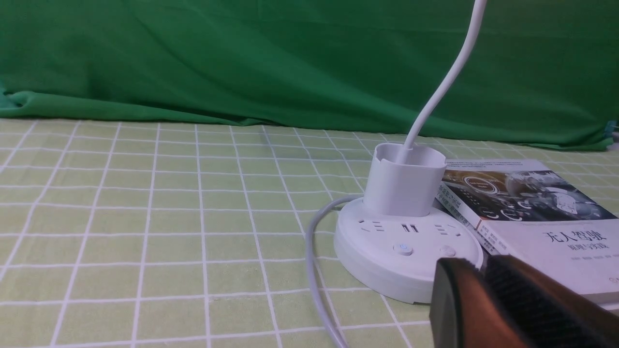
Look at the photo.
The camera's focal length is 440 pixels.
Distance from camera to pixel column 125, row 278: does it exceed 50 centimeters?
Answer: no
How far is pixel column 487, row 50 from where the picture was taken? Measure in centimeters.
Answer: 66.0
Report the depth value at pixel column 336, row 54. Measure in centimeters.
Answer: 61.7
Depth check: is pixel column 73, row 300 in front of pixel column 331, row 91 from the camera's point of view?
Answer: yes
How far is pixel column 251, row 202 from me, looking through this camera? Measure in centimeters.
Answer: 46.2
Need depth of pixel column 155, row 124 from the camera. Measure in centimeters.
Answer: 59.4
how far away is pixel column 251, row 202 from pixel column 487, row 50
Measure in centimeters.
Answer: 44.1
